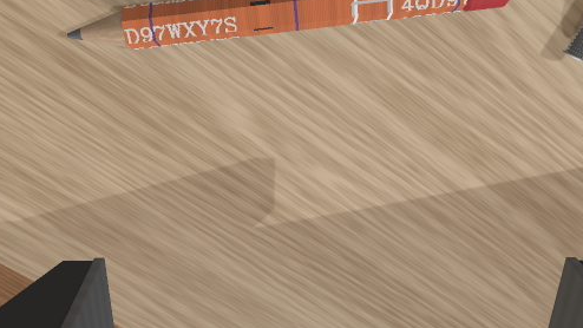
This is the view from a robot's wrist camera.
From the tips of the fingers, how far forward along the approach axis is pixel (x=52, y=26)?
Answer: 6.6 cm
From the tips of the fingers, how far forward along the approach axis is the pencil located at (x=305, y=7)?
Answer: 5.6 cm
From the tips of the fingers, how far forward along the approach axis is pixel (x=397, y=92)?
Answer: 6.7 cm
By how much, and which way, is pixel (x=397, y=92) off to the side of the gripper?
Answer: right by 2.4 cm
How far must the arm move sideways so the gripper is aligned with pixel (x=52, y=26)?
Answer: left by 6.4 cm
